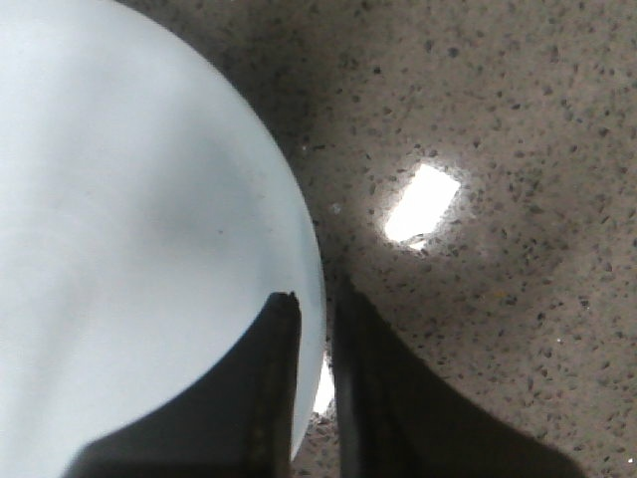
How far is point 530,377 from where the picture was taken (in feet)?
0.507

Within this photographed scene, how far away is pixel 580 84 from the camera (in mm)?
145

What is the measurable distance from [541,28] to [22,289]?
6.88 inches

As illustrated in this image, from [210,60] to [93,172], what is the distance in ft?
0.160

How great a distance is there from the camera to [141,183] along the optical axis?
5.77 inches

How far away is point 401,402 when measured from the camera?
0.236ft

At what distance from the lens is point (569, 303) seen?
0.152 meters

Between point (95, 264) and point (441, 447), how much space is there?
0.123 metres

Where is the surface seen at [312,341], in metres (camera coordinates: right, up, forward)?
(-0.002, -0.036, 0.143)

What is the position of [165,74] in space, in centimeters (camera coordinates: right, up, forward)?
(-4.2, 3.9, 13.5)

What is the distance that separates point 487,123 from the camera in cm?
14.8

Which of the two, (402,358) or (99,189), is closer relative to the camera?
(402,358)

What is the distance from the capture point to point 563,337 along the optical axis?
0.153 metres

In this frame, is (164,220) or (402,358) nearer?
(402,358)

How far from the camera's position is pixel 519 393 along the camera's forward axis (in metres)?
0.155

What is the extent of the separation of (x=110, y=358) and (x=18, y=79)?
0.283ft

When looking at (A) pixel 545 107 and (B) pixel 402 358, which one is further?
(A) pixel 545 107

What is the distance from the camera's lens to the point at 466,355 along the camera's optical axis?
154 mm

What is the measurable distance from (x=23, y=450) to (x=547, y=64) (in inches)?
7.89

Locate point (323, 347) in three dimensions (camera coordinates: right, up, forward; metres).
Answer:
(0.001, -0.038, 0.143)

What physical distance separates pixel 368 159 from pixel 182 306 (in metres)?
0.072
